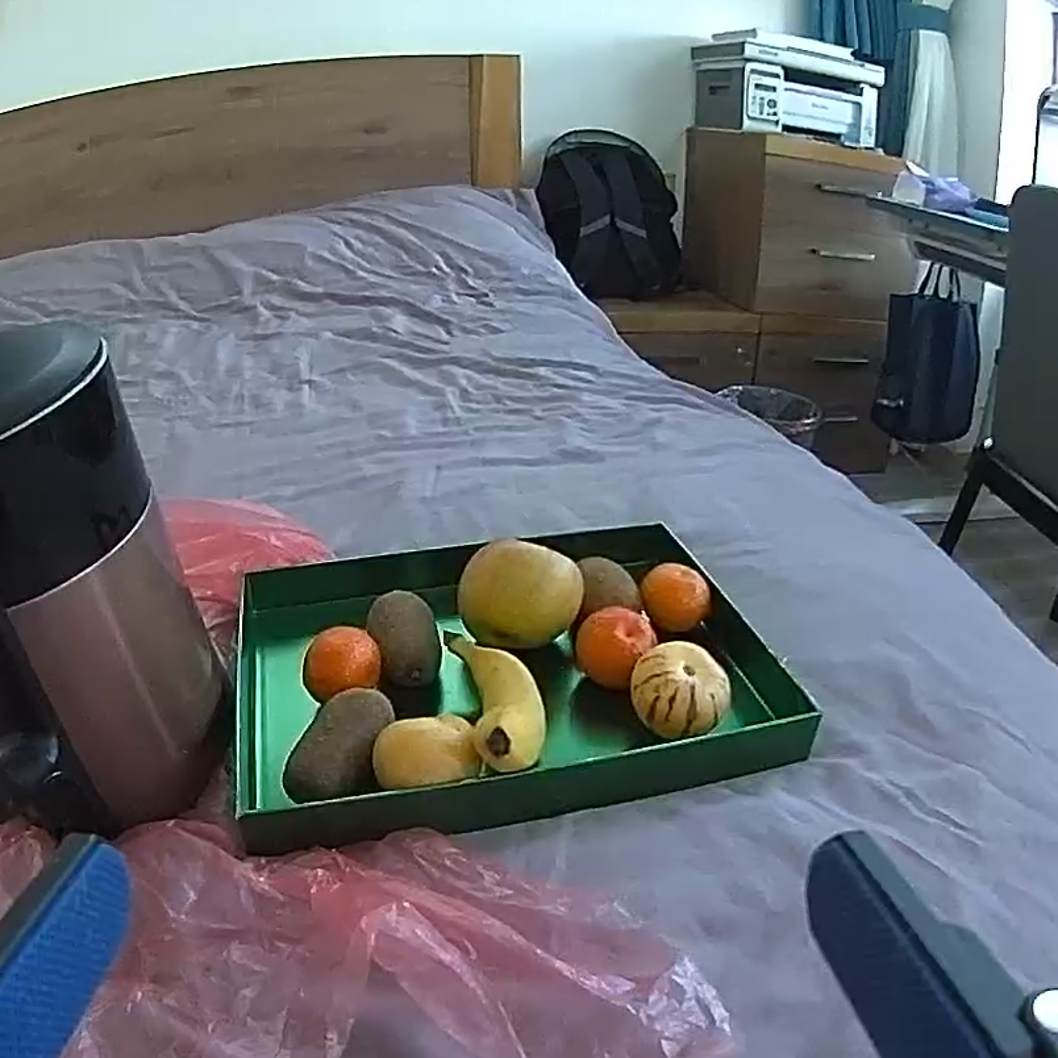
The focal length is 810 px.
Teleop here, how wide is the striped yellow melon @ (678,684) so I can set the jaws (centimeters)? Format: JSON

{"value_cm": 5}

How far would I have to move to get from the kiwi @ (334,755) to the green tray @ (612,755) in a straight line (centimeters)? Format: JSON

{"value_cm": 13}

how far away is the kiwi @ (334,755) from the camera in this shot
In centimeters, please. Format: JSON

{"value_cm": 38}

